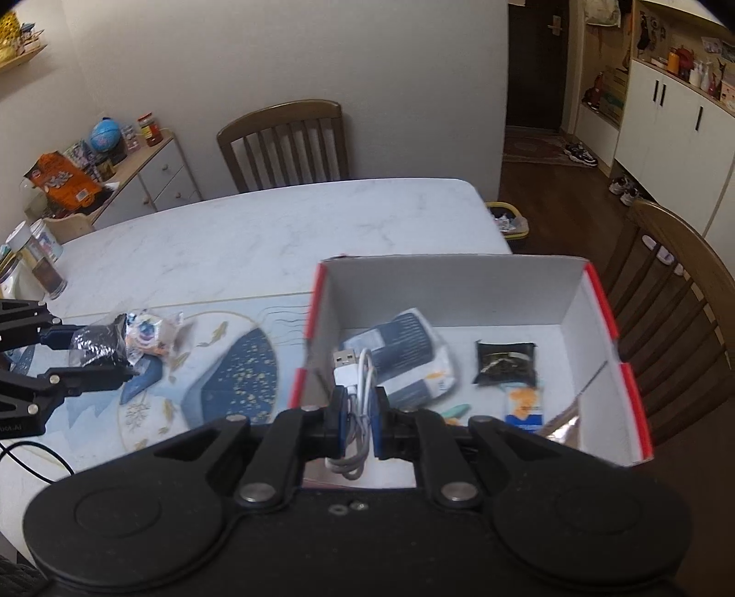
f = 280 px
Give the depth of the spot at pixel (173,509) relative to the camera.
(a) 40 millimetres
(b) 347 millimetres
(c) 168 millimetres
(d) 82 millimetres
a

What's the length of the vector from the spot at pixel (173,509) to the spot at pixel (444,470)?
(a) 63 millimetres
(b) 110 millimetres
a

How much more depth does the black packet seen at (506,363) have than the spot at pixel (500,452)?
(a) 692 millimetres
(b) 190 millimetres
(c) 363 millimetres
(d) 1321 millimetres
b

